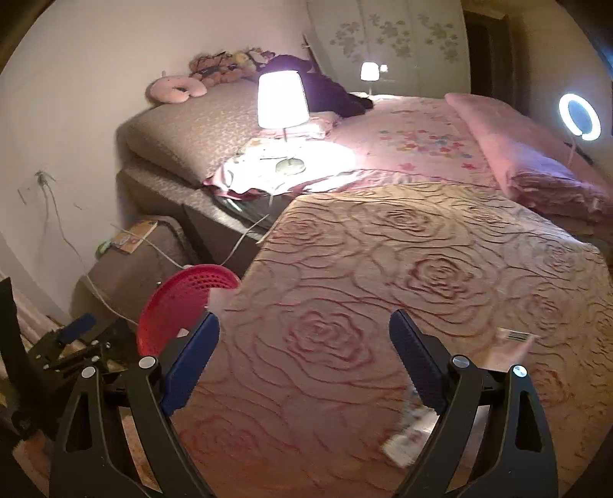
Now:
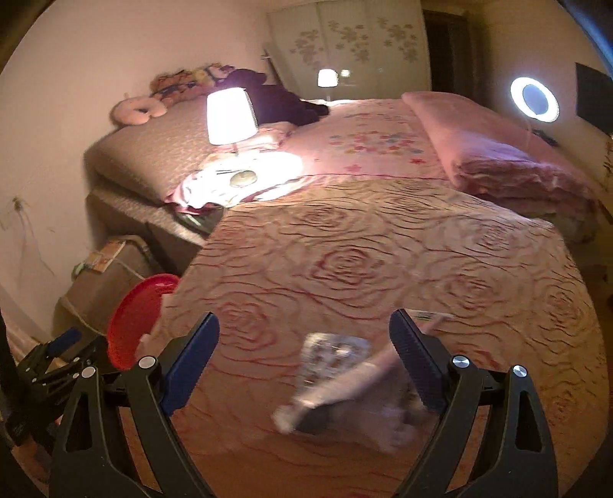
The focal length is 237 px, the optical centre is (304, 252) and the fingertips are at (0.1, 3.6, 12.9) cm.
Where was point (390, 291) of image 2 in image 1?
[481, 307]
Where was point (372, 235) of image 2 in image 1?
[459, 245]
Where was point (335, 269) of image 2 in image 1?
[430, 280]
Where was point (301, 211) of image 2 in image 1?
[382, 210]
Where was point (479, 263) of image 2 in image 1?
[549, 284]
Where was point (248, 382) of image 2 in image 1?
[342, 407]
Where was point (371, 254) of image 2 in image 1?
[461, 266]
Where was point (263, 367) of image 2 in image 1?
[360, 390]
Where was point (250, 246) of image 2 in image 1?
[330, 244]
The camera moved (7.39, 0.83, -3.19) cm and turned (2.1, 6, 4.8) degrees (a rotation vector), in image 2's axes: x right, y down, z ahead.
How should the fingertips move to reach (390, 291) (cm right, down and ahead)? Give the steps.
Same point in image 1: (481, 307)
Lens distortion: too large to triangulate
Estimated depth ≈ 23.0 cm
Right of the camera ≈ 8.8 cm
Down from the camera ≈ 4.0 cm
From the fingertips = (right, down, depth) - fingertips = (8.8, 4.0, 23.0) - (0.1, 3.6, 12.9) = (8.7, 0.4, 10.1) cm
If I closed now, would that point be between the fingertips? no
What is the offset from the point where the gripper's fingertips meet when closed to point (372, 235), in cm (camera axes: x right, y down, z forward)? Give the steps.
Same point in image 1: (459, 245)
Lens distortion: too large to triangulate
Estimated depth ≈ 29.4 cm
Right of the camera ≈ 8.7 cm
Down from the camera ≈ -2.1 cm
From the fingertips = (right, down, depth) - fingertips = (8.7, -2.1, 29.4) - (0.1, 3.6, 12.9) = (8.6, -5.7, 16.5) cm
If I closed now, would that point be between the fingertips? no
